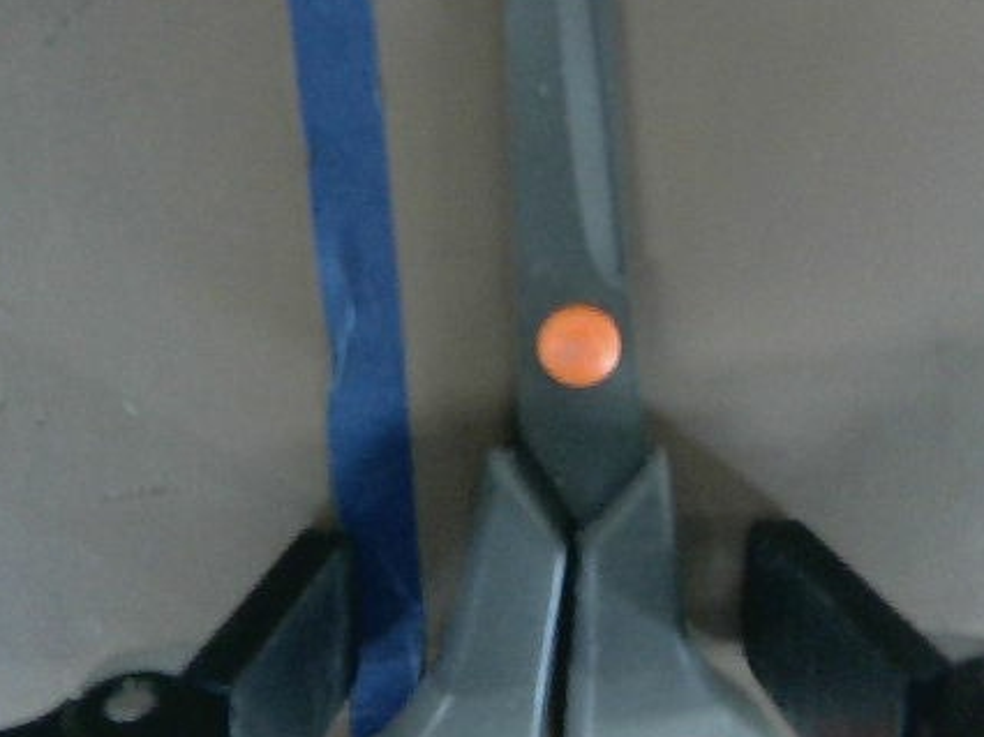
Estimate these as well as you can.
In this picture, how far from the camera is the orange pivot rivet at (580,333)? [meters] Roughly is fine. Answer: Approximately 0.13 m.
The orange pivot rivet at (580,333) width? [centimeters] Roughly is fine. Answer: The orange pivot rivet at (580,333): about 1 cm.
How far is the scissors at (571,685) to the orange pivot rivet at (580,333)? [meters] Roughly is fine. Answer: I get 0.05 m.
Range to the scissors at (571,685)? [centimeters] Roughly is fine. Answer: I'd say 14 cm.
